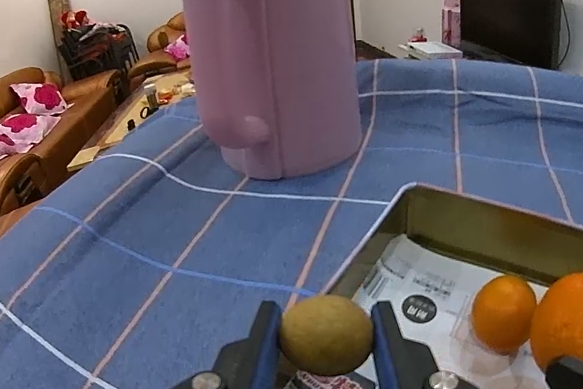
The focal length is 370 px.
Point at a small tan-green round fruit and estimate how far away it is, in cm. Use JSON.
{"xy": [327, 333], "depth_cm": 10.1}
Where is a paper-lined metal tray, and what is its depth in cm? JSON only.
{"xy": [516, 224], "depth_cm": 17.8}
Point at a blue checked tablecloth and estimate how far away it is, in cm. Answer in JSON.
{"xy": [126, 266], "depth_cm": 22.2}
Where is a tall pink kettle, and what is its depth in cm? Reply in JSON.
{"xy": [276, 50], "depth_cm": 24.8}
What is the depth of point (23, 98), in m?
1.925
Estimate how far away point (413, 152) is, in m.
0.323
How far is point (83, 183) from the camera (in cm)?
27.5
